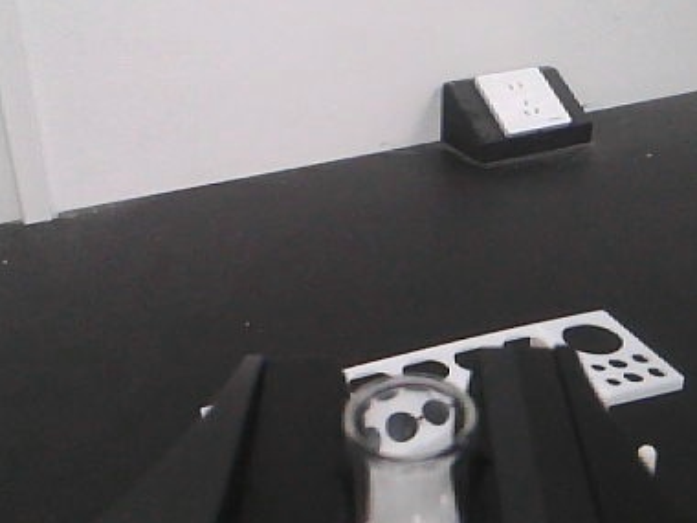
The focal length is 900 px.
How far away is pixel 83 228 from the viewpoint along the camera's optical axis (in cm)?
84.0

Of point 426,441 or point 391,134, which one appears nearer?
point 426,441

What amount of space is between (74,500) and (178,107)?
18.04 inches

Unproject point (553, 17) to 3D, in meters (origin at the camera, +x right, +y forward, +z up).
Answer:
(0.238, 1.017, 0.283)

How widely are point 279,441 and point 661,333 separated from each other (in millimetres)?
579

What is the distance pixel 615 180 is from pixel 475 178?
0.140m

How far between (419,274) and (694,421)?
257 mm

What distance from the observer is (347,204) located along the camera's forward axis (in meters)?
0.867

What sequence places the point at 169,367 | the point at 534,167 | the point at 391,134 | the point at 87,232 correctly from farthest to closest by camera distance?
the point at 391,134, the point at 534,167, the point at 87,232, the point at 169,367

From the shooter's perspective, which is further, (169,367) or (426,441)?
(169,367)

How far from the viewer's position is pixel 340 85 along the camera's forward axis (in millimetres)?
943

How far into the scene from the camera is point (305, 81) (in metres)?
0.924

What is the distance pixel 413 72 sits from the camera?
3.190ft

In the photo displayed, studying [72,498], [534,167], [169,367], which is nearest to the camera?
[72,498]

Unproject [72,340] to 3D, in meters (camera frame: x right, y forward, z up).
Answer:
(-0.197, 0.669, -0.056)

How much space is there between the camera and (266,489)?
98 millimetres

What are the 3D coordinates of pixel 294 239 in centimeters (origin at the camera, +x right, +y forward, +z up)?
(-4.7, 80.4, 2.0)

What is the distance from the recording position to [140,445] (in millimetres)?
557

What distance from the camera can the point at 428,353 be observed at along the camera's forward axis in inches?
18.37

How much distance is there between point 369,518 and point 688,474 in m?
0.454

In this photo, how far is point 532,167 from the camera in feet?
3.060

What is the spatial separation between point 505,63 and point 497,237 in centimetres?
31.1

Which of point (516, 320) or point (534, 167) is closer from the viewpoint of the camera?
point (516, 320)
